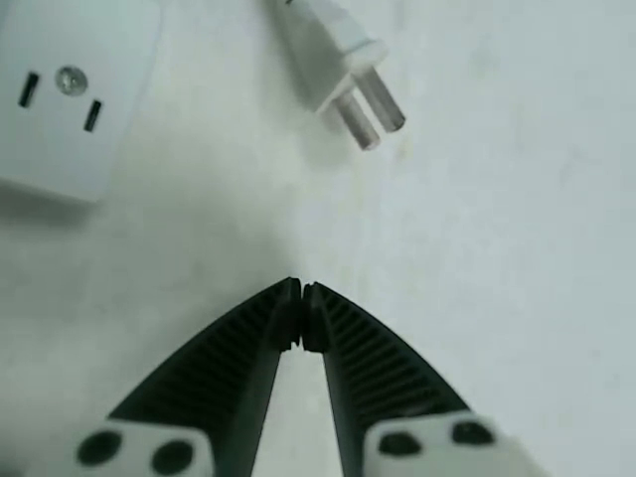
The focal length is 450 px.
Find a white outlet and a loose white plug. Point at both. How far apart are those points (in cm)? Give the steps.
White outlet: at (70, 89), depth ≈ 9.4 cm
Loose white plug: at (343, 51), depth ≈ 10.5 cm
Offset across the image ≈ 5.9 cm
Depth offset = 10.5 - 9.4 = 1.1 cm
Distance = √(offset across the image² + depth offset²) = √(5.9² + 1.1²) = 6.0 cm
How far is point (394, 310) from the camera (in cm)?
14.2
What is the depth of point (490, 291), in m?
0.147
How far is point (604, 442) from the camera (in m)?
0.168
